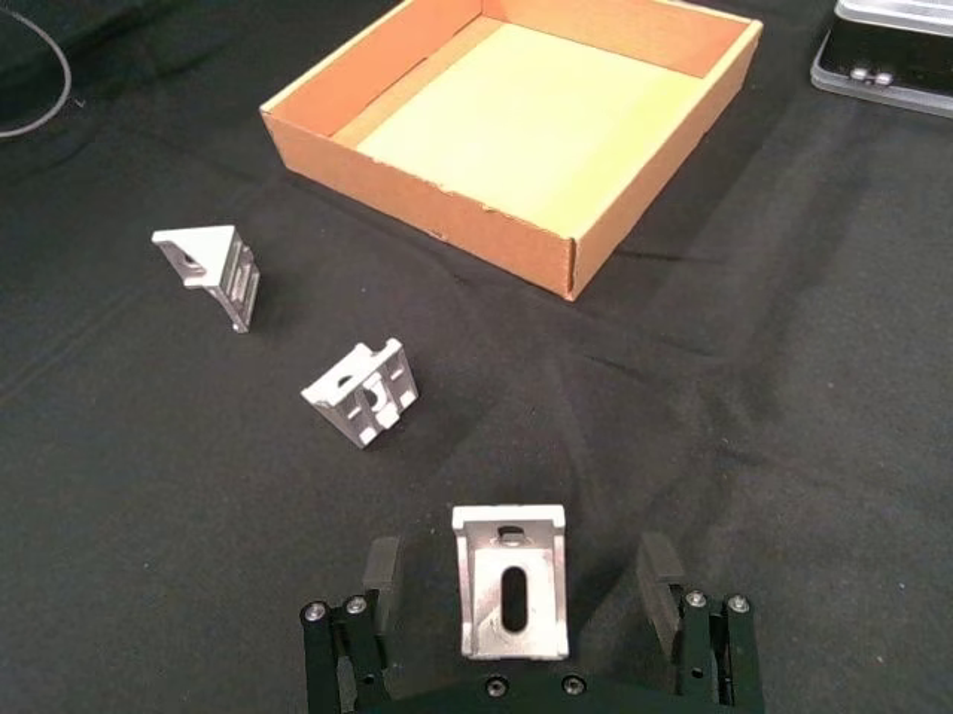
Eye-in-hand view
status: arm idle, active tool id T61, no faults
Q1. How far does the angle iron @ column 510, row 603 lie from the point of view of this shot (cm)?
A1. 19.6cm

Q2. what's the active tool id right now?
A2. it's T61

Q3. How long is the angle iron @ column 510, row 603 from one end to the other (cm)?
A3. 5.1cm

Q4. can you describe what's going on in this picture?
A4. a gripper with two open fingers is at the bottom of the view, with a silver metal bracket sitting between them. two more brackets lie further off to the left, and an open cardboard box sits near the top. part of a clear plastic case shows in the top right corner.

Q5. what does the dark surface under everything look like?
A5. it's black cloth with soft wrinkles and creases running across it.

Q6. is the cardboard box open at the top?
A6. yes, it's open

